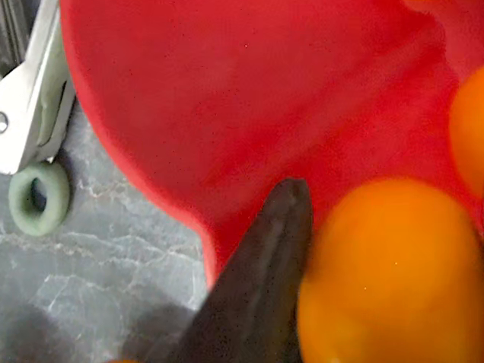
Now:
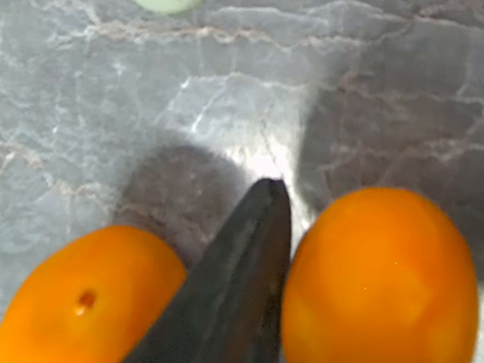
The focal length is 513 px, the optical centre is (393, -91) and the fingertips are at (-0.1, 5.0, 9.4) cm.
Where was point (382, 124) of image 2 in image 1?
[148, 318]
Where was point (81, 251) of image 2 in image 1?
out of view
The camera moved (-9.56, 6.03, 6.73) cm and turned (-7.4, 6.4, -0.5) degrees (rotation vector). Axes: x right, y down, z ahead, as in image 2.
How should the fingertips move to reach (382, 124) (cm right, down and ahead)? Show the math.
Same point in image 1: (148, 318)
Lens distortion: small
With the camera's turn undone = (148, 318) rotated by (7.4, -6.4, 0.5) degrees = (96, 237)
Disparity in x = 96 - 382 = -286 px
Pixels from centre = 96 - 393 = -297 px
Depth = (focal length × move right - pixels from centre × move ahead) / disparity = (513 × (-9.56) - (-297) × 6.73) / (-286) = (-4904.28 - (-1998.81)) / (-286) = -2905.47 / (-286) = 10.2 cm
Right of the camera ≈ -0.2 cm
Down from the camera ≈ 4.0 cm
Offset = (right, down, depth) - fingertips = (-0.2, 4.0, 10.2) - (-0.1, 5.0, 9.4) = (-0.1, -1.0, 0.8) cm
Between the fingers? maybe
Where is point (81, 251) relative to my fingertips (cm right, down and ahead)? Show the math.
Same point in image 1: out of view, so can't triangulate
Depth by eye ≈ 9.4 cm
Right of the camera ≈ -5.7 cm
Down from the camera ≈ 5.8 cm
Offset = (right, down, depth) - fingertips = (-5.7, 5.8, 9.4) - (-0.1, 5.0, 9.4) = (-5.6, 0.8, 0.0) cm
Between the fingers? no
